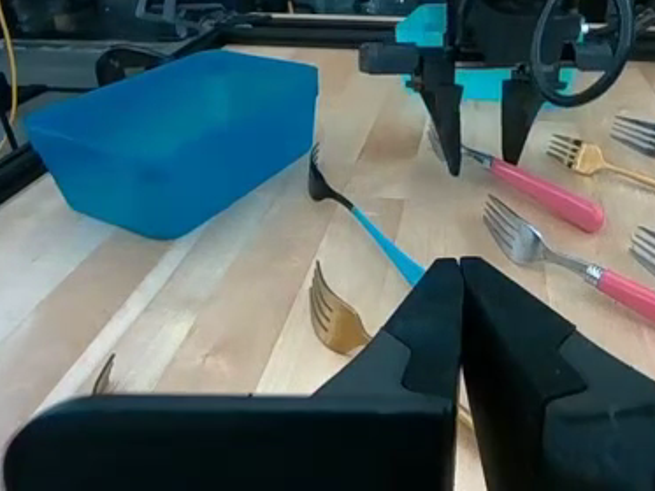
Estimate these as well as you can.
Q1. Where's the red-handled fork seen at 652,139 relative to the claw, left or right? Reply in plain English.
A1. The side of the gripper that the red-handled fork seen at 652,139 is on is the right.

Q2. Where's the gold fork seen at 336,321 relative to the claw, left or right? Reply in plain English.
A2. The side of the gripper that the gold fork seen at 336,321 is on is the left.

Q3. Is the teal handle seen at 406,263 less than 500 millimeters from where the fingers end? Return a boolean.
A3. True

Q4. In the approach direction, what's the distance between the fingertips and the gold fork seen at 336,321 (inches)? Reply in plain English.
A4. To be level with the gold fork seen at 336,321, the gripper must still advance 6.2 inches.

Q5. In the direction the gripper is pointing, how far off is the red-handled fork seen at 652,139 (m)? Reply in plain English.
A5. Moving straight along its axis, the tool tip reaches the level of the red-handled fork seen at 652,139 after 0.368 meters.

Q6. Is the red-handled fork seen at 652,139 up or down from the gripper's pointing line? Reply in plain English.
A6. To aim directly at the red-handled fork seen at 652,139, the end effector must shift, in its own frame, down.

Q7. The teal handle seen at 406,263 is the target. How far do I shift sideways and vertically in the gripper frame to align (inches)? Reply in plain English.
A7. The alignment correction needed for the teal handle seen at 406,263 in the gripper's frame is 0.3 inches left and 4.3 inches down.

